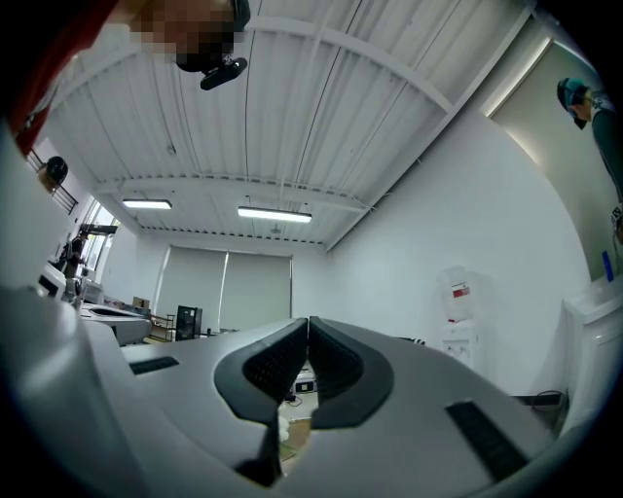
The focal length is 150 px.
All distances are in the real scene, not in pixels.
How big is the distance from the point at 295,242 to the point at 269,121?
119.96 inches

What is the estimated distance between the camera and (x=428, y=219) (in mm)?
1447

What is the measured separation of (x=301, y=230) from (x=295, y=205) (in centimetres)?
91.8

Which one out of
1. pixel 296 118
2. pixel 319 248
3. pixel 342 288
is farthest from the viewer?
pixel 319 248

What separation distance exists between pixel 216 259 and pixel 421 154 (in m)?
4.701

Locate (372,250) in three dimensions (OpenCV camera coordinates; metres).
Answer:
(1.065, 0.034, 2.439)

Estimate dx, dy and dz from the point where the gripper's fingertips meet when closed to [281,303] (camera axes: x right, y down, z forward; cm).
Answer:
(-73.6, 136.2, 346.3)

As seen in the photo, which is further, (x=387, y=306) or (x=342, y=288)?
(x=342, y=288)

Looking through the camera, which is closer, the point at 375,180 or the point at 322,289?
the point at 375,180

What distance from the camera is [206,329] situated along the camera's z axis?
2842 mm

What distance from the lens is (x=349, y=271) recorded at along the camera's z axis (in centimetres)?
306.5

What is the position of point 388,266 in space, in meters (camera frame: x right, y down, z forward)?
(1.162, 0.262, 2.034)

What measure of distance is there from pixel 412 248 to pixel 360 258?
113.5 cm

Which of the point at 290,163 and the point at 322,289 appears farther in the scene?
the point at 322,289

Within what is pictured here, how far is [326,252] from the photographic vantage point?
4173 millimetres

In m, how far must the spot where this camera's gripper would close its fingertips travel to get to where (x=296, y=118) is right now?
1.879

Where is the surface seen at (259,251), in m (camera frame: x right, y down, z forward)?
(-1.360, 0.077, 3.749)

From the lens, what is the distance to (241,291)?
342.1 centimetres

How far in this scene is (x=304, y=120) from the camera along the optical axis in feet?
4.267

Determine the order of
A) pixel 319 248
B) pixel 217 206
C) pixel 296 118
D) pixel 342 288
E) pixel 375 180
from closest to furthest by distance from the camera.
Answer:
1. pixel 296 118
2. pixel 375 180
3. pixel 217 206
4. pixel 342 288
5. pixel 319 248

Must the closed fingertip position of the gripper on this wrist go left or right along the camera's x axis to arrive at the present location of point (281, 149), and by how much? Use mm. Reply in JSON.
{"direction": "left", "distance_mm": 360}

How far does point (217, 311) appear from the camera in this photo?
3072 millimetres

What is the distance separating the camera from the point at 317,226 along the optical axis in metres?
3.323

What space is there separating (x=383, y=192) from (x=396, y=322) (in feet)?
6.233

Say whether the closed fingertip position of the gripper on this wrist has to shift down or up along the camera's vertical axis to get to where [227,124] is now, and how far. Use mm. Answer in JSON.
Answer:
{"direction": "up", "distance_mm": 1467}

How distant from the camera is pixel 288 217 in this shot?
2.342 m

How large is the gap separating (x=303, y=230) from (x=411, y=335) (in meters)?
2.914
